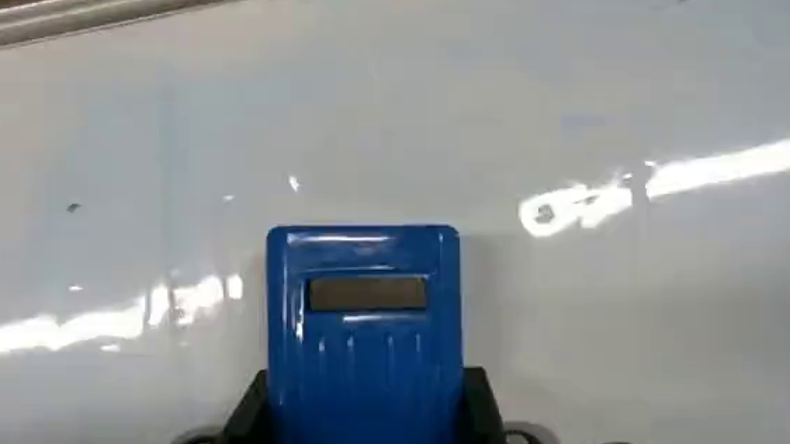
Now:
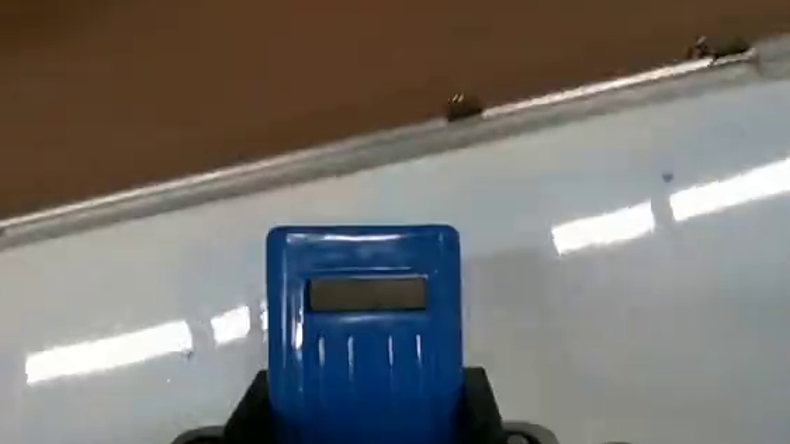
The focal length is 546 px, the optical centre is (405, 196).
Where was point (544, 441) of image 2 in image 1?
on the gripper
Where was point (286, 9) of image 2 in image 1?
out of view
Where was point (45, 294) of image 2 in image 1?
out of view
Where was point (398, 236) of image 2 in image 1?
moved
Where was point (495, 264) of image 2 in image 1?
[467, 93]
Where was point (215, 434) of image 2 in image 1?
on the gripper
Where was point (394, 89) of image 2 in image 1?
out of view
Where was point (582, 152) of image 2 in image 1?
out of view
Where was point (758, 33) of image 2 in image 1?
out of view
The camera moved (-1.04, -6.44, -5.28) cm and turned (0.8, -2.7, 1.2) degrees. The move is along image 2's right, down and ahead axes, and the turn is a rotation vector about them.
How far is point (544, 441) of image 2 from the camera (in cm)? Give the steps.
In image 1: it moves with the camera, so can't triangulate
Depth by eye ≈ 10.6 cm
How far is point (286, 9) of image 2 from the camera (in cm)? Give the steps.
In image 1: out of view, so can't triangulate
Depth by eye ≈ 29.4 cm
